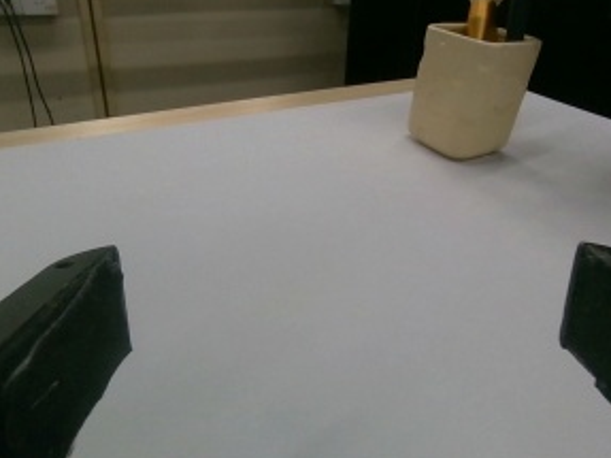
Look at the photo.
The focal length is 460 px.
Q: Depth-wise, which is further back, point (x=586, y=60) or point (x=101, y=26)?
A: Point (x=101, y=26).
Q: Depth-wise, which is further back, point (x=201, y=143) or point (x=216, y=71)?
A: Point (x=216, y=71).
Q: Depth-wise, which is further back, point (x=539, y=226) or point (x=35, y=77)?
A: Point (x=35, y=77).
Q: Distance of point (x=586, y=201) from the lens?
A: 39.8cm.
